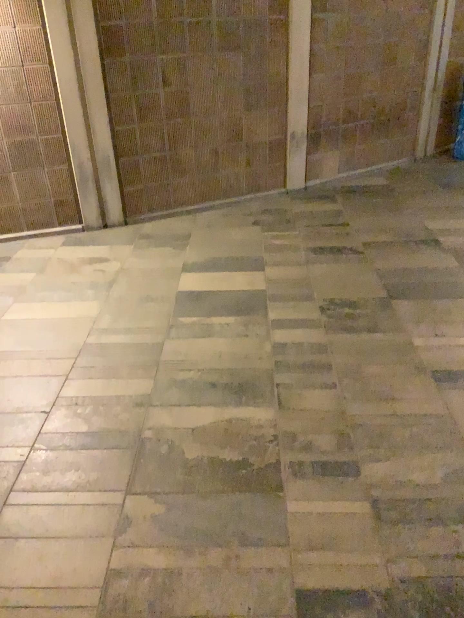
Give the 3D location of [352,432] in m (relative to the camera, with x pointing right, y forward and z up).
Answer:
(0.52, 2.19, -0.56)

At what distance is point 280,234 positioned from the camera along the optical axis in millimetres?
4230

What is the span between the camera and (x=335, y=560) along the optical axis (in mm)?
1665

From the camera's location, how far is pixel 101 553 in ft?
5.67

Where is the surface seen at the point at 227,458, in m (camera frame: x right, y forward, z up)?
(-0.02, 2.08, -0.64)

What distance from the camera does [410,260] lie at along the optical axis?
3.64 metres

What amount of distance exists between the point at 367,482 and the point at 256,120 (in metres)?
3.71

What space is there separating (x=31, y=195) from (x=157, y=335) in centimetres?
208

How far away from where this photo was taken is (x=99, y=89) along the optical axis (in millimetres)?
4035

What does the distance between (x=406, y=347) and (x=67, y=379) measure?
69.4 inches

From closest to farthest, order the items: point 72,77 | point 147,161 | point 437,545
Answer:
1. point 437,545
2. point 72,77
3. point 147,161

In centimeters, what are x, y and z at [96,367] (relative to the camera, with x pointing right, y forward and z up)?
(-70, 268, -34)

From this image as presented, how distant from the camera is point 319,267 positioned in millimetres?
3627

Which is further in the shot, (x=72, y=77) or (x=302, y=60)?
(x=302, y=60)

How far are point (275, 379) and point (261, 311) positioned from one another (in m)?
0.68

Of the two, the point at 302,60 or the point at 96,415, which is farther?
the point at 302,60

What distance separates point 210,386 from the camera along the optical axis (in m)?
2.50

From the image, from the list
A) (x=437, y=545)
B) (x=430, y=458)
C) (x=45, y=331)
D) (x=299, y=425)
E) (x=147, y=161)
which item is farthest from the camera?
(x=147, y=161)

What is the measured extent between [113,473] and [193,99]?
3416 mm

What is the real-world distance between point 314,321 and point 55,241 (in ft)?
7.90

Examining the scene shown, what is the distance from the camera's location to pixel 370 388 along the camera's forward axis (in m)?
2.44

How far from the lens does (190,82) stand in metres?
4.35

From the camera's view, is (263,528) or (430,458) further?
(430,458)
